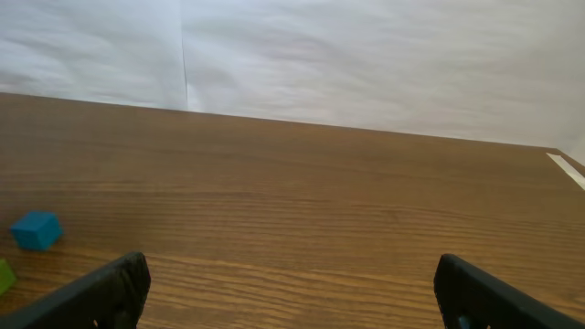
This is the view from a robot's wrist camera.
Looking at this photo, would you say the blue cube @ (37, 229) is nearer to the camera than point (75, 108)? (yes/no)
Yes
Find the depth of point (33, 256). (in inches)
Approximately 11.6 in.
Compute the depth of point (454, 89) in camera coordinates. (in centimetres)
About 59.1 cm from the camera.
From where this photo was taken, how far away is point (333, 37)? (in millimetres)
Maybe 549 mm.
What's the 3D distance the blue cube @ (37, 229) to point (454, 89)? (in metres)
approx 0.683 m
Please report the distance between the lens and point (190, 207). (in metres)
Roughly 0.378 m from the viewpoint.
